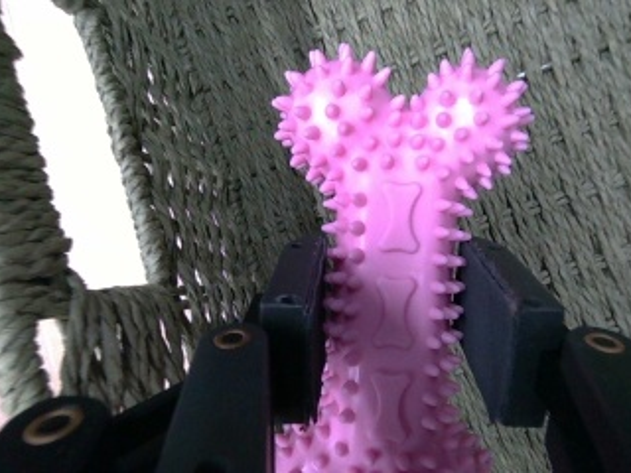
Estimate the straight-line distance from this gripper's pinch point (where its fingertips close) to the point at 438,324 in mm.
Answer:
37

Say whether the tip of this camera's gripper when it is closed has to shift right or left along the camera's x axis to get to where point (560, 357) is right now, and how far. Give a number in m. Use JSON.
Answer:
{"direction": "right", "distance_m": 0.020}

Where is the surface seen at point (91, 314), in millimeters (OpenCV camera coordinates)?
(-44, 15, 87)

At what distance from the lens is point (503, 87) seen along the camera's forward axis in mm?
76

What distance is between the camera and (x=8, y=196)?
0.261 feet

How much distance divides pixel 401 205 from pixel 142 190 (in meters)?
0.08

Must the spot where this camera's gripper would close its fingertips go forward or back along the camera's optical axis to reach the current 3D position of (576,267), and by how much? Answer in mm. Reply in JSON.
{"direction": "forward", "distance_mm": 42}

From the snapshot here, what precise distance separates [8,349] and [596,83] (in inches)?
7.43

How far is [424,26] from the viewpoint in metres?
0.17

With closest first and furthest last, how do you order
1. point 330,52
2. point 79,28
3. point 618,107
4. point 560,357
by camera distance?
1. point 560,357
2. point 79,28
3. point 618,107
4. point 330,52

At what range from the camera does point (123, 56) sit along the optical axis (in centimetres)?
13.6

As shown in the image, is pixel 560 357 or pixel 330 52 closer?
pixel 560 357

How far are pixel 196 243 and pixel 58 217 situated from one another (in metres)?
0.06

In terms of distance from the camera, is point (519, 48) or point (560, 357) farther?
point (519, 48)

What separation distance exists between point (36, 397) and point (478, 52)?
17.1cm

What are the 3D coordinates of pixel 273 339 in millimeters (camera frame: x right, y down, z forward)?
(-7, 17, 69)

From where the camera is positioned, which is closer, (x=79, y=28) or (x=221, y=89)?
(x=79, y=28)

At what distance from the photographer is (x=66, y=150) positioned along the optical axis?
0.22 metres

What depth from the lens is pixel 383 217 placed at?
7.6 centimetres

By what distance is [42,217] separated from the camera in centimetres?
8.5

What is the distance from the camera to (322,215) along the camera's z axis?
17.7 cm

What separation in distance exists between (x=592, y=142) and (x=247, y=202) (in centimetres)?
13.8

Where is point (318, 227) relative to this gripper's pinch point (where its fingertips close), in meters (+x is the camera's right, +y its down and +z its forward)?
(-0.016, -0.010, 0.067)

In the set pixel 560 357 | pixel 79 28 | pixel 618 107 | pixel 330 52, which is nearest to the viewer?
pixel 560 357

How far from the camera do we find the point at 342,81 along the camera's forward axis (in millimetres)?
76

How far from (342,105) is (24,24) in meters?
0.23

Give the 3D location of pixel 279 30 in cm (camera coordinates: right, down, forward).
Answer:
(-1.5, -8.7, 18.3)
